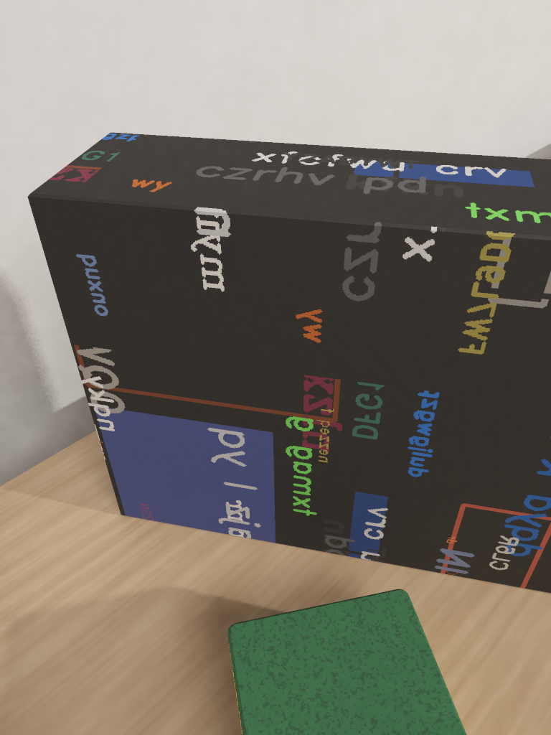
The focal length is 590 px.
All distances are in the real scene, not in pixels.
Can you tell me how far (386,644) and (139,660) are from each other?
10.0 cm

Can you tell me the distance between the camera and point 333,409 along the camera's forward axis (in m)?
0.21

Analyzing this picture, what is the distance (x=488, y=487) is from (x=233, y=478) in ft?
0.33

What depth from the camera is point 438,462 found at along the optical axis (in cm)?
21.7

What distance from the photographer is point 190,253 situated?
18.3cm

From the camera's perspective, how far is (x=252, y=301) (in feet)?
0.62

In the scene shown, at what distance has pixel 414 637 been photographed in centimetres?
20.1

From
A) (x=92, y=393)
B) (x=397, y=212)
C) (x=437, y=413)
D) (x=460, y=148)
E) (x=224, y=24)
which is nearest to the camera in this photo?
(x=397, y=212)

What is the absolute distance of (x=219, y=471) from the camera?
0.25m

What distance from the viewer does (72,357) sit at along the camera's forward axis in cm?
37.0

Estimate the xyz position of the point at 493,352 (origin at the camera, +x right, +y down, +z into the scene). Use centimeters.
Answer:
(6.7, -0.5, 18.2)

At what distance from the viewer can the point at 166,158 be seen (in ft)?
0.67

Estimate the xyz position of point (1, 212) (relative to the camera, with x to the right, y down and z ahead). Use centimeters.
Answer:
(-13.9, -7.8, 29.9)

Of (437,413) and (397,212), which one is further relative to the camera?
(437,413)

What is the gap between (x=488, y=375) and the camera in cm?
18.8

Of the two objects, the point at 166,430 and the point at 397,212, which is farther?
the point at 166,430

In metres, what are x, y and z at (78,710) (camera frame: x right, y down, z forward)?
(-0.073, 0.127, 0.219)

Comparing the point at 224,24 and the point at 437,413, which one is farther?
the point at 224,24

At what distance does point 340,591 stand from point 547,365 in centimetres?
13.4

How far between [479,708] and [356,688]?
2.46 inches

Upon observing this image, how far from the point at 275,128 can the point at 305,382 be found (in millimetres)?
262

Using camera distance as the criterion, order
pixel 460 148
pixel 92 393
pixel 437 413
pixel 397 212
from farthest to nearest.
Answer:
pixel 460 148 → pixel 92 393 → pixel 437 413 → pixel 397 212

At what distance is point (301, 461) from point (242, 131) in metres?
0.25
